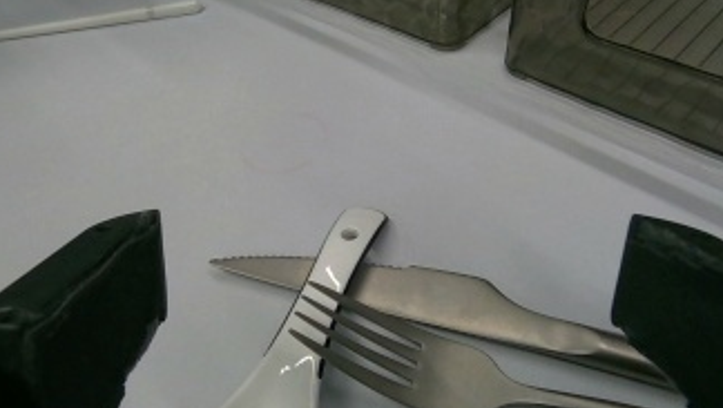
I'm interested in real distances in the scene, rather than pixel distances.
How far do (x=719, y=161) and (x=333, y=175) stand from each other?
146 millimetres

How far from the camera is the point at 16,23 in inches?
13.17

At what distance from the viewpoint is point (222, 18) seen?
0.301m

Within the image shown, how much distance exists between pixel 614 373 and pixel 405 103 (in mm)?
138

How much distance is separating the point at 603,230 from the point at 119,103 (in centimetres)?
23.8

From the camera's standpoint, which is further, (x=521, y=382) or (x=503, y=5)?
(x=503, y=5)

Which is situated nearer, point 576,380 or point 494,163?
point 576,380

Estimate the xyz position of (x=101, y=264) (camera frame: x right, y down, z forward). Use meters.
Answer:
(-0.037, 0.009, 0.067)

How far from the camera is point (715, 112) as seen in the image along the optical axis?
178 millimetres

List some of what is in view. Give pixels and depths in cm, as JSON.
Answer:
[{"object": "glossy white spoon", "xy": [284, 393], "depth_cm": 13.6}, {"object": "serrated steel knife", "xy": [447, 297], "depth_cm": 15.9}, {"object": "steel fork", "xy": [447, 377], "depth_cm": 14.2}]

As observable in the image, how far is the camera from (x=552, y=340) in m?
0.145

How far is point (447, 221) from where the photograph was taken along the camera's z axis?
0.594 feet

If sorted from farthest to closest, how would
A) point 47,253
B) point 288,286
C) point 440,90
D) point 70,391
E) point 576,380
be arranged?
point 440,90 → point 47,253 → point 288,286 → point 576,380 → point 70,391

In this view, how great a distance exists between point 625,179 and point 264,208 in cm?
13.9

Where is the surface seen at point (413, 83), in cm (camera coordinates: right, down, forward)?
(2.5, -5.9, 23.5)

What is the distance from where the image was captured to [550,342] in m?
0.145

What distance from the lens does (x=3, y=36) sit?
12.70 inches

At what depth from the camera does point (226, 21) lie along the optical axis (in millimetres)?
298
